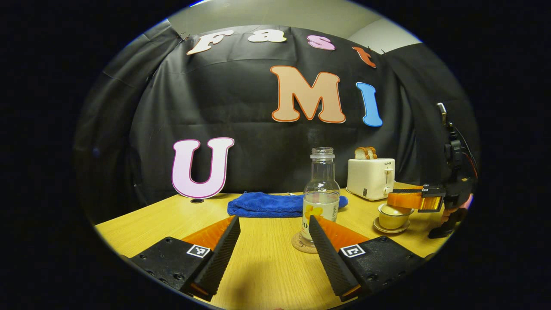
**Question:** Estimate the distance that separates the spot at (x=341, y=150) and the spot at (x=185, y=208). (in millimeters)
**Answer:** 656 mm.

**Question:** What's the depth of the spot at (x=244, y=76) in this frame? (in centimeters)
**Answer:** 52.8 cm.

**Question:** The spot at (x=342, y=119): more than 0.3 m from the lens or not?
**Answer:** Yes.

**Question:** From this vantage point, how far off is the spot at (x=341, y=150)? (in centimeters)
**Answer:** 55.8 cm.

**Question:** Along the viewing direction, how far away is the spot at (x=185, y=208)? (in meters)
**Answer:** 0.351 m.

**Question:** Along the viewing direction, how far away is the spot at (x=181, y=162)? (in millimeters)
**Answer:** 485 mm.

